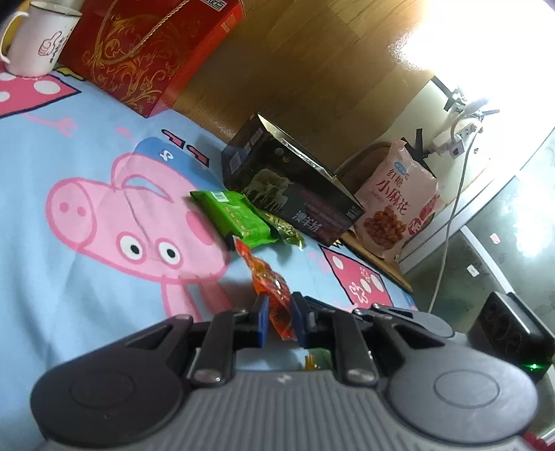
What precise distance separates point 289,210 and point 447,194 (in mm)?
606

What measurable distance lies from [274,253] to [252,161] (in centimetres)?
10.9

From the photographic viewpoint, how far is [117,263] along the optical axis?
13.5 centimetres

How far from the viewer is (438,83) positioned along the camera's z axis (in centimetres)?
43.3

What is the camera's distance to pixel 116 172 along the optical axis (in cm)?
18.0

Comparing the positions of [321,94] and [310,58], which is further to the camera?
[321,94]

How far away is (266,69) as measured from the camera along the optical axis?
379mm

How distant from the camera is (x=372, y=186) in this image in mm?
526

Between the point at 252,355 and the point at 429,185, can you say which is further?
the point at 429,185

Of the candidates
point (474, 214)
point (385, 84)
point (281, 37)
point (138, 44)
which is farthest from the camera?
point (474, 214)

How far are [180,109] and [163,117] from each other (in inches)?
3.16

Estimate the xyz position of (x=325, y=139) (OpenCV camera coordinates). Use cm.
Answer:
(8.5, -20.0, 49.4)

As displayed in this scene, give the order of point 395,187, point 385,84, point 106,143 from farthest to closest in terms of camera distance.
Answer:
point 395,187, point 385,84, point 106,143

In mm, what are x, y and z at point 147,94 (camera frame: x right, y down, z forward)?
(-177, -187, 263)

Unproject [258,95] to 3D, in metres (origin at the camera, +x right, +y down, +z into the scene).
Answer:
(-0.046, -0.256, 0.411)

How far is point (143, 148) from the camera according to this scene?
0.750 ft

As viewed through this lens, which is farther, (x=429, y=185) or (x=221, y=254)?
(x=429, y=185)

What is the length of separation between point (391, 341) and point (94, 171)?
0.732 feet

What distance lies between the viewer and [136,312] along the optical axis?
4.95 inches

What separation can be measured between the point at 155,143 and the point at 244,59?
23.8cm

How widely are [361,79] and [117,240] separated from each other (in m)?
0.470

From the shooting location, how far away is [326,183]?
1.095 ft

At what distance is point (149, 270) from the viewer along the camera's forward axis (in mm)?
152
